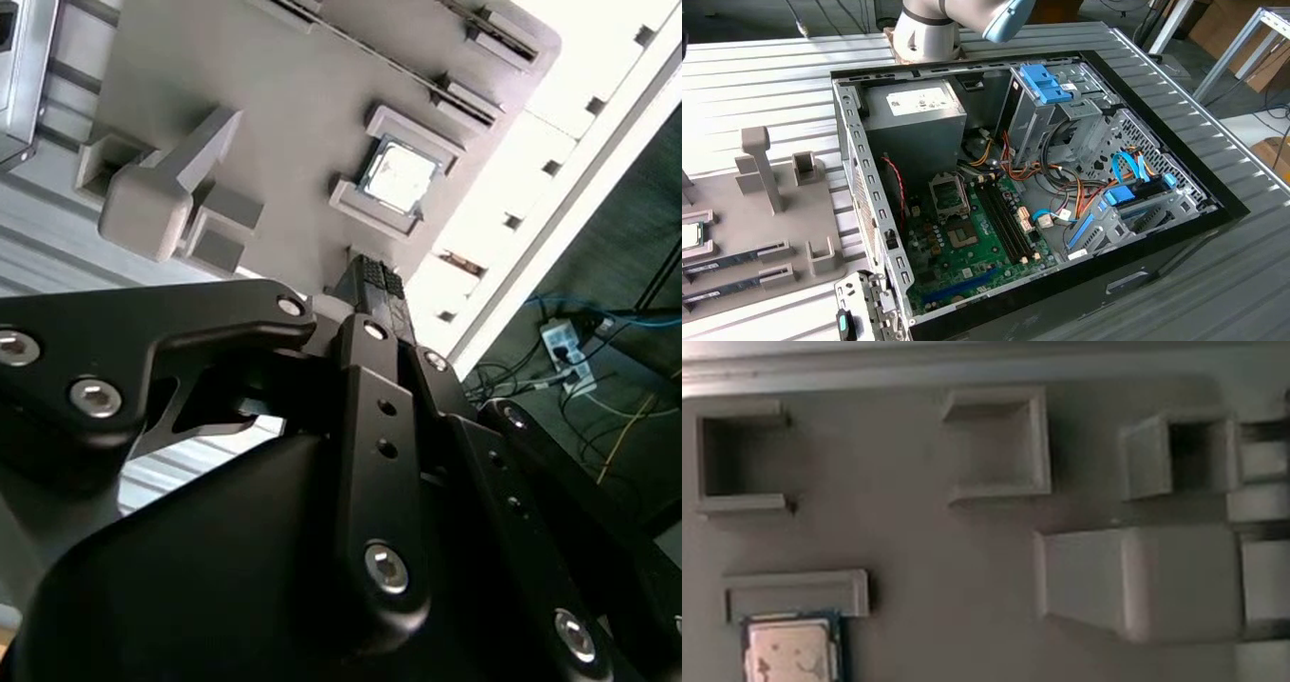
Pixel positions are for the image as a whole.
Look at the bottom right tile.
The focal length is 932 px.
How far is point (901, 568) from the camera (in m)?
0.364
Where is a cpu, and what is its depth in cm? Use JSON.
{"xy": [791, 666], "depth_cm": 34.9}
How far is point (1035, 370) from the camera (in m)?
0.375
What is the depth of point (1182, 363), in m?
0.375
